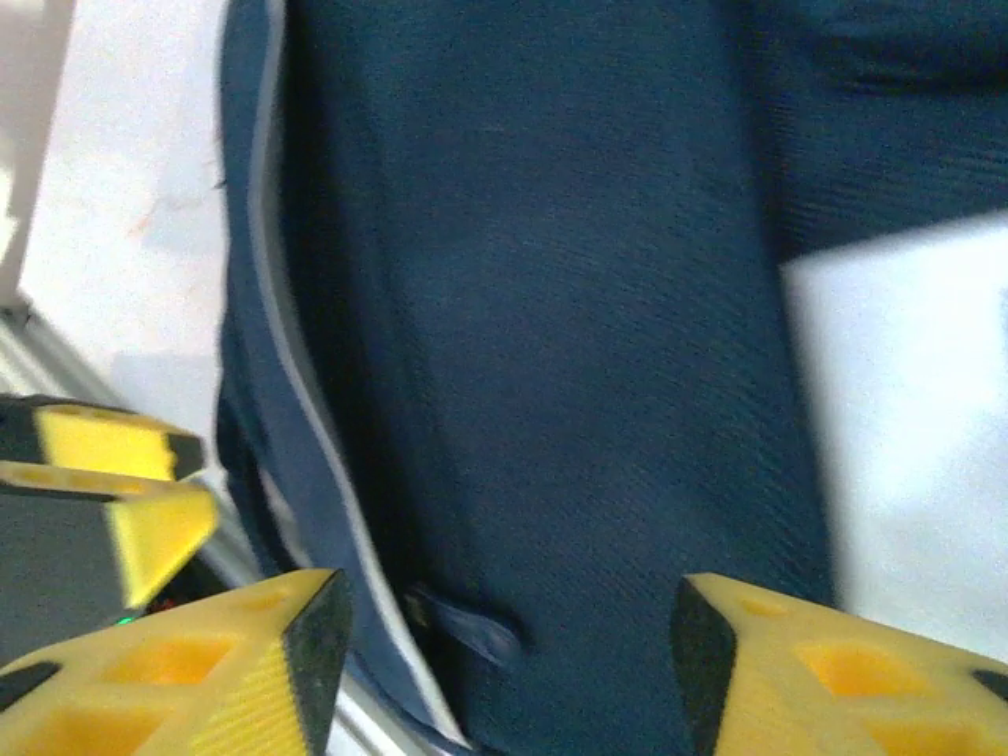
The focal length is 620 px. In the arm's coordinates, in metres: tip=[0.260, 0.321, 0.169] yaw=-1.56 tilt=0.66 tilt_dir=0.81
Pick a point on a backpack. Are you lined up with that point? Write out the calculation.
Backpack: at (552, 314)
Spot straight below the gripper: (619, 526)
Gap right in the picture ≈ -0.014 m
Gap up in the picture ≈ 0.047 m
Picture right, in the arm's axes = (cos(yaw), sin(yaw)) = (cos(-1.56), sin(-1.56)) = (0.011, -1.000)
Picture up, in the arm's axes = (-sin(yaw), cos(yaw)) = (1.000, 0.011)
Move = gap right * picture right + gap up * picture up = -0.014 * (0.011, -1.000) + 0.047 * (1.000, 0.011) = (0.047, 0.015) m
Goal = tip + move = (0.260, 0.321) + (0.047, 0.015) = (0.307, 0.336) m
Length of the move = sqrt(0.047^2 + 0.015^2) = 0.049 m
Lined up (within 0.02 m)? 0.049 >= 0.02, so no
